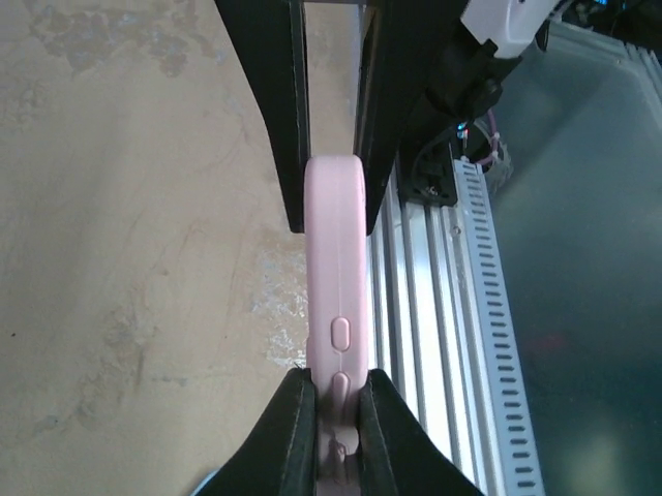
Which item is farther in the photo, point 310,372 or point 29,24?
point 29,24

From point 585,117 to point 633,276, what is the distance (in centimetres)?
26.8

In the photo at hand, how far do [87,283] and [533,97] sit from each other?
62.6cm

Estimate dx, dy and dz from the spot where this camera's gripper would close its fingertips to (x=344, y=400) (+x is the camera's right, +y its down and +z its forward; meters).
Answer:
(0.001, -0.003, -0.014)

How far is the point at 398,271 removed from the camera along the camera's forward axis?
1.329 feet

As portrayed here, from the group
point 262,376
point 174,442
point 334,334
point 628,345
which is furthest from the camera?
point 628,345

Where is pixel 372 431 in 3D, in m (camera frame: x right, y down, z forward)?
(0.007, 0.030, 0.066)

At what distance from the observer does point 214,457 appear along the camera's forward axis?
11.49 inches

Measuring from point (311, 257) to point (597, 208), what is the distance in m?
0.587

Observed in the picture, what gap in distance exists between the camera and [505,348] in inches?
15.96

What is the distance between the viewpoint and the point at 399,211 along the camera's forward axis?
43.8 centimetres

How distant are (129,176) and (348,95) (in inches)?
10.46

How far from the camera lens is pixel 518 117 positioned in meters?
0.571

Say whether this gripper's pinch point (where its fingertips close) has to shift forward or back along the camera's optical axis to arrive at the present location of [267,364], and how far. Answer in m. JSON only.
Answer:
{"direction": "forward", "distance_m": 0.235}

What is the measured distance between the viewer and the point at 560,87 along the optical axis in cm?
63.6

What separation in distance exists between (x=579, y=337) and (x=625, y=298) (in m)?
0.102

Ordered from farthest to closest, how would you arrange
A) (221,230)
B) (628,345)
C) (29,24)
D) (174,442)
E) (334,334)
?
1. (628,345)
2. (29,24)
3. (221,230)
4. (174,442)
5. (334,334)

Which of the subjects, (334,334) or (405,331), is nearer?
(334,334)

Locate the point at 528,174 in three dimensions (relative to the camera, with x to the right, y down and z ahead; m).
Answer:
(0.257, -0.099, 0.528)

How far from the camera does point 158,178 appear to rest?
0.369 m

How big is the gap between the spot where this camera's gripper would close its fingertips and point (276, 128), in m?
0.066

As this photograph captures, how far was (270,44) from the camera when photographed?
9.0cm

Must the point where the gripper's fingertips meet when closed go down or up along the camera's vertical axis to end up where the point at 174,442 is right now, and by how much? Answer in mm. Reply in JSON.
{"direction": "down", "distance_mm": 105}

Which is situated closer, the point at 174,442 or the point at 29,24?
the point at 174,442

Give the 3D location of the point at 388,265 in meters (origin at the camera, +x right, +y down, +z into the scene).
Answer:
(0.056, 0.016, 0.409)

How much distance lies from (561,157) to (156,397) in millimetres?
576

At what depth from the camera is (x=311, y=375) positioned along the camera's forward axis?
84mm
